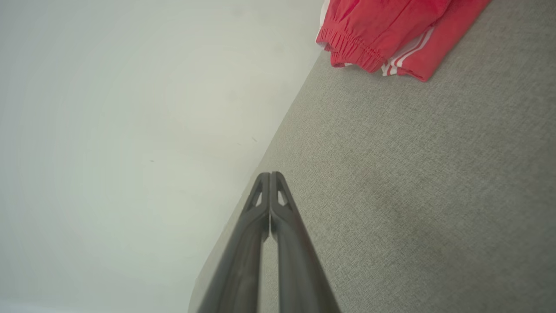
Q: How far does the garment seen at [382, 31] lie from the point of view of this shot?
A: roughly 17.2 cm
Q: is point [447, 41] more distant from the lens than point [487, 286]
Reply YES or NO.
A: YES
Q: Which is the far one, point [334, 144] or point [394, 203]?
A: point [334, 144]
